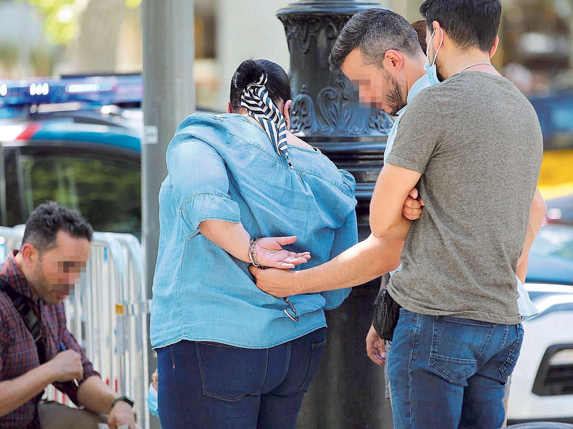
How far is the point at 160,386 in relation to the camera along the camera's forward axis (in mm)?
5008

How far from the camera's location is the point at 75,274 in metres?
7.39

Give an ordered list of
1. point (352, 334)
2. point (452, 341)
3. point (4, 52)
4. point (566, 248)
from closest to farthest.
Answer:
point (452, 341) < point (352, 334) < point (566, 248) < point (4, 52)

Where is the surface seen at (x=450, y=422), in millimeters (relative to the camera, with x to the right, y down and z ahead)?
(427, 542, 4570)

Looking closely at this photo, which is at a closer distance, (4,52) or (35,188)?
(35,188)

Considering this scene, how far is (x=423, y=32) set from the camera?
5578mm

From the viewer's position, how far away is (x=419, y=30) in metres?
5.62

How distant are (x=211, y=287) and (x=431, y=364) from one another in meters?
0.69

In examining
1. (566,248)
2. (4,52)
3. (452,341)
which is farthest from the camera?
(4,52)

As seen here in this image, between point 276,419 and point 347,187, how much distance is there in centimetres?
78

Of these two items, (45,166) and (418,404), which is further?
(45,166)

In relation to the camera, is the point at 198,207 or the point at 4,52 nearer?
the point at 198,207

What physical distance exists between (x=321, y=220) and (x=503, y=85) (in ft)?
2.76

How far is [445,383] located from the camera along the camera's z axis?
4559mm

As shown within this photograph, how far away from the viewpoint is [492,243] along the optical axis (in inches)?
179

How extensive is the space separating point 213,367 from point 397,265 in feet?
2.23

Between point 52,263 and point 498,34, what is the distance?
9.91 ft

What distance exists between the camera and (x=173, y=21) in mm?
7730

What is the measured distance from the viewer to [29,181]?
11.5 meters

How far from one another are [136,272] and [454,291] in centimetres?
423

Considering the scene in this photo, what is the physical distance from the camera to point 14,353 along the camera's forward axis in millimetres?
6949

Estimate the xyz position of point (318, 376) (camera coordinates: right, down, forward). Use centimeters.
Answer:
(11, 58, 623)

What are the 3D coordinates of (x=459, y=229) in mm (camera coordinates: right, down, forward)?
(448, 39, 4531)
